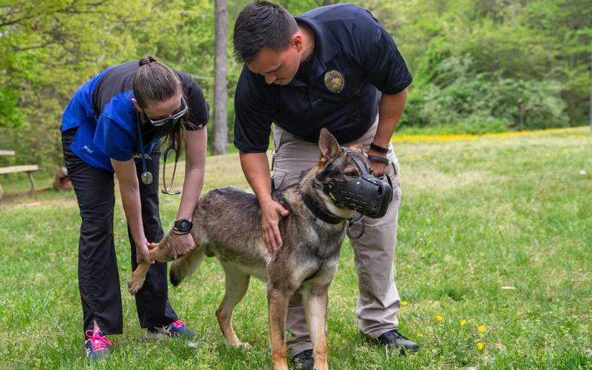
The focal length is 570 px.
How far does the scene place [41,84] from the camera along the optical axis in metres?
17.7

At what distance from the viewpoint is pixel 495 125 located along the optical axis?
86.1 feet

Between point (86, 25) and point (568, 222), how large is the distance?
45.8 feet

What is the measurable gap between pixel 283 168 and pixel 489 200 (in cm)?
561

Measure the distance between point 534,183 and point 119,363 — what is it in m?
8.23

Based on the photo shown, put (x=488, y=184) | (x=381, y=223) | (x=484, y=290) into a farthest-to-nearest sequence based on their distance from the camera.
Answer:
(x=488, y=184)
(x=484, y=290)
(x=381, y=223)

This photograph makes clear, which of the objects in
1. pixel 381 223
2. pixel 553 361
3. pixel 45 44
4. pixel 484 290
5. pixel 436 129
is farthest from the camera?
pixel 436 129

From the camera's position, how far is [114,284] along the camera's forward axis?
3.93m

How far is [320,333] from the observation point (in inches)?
137

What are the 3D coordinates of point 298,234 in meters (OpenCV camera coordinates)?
(0.02, 0.30, 3.48)

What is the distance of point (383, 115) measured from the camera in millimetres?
3742

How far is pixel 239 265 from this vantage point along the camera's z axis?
3827mm

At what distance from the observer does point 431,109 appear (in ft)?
91.3

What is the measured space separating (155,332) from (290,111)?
2.00 meters

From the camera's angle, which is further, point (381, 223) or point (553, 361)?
point (381, 223)

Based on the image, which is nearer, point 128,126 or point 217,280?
point 128,126

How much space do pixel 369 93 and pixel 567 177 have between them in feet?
24.9

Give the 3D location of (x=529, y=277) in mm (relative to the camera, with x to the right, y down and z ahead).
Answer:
(2105, 835, 5245)

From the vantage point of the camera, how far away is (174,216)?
8.91 m

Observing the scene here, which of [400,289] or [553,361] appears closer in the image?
[553,361]

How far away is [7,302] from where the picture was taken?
4.92 meters

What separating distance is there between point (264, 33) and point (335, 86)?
616mm

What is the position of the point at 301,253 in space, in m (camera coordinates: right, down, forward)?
(0.03, 0.42, 3.45)
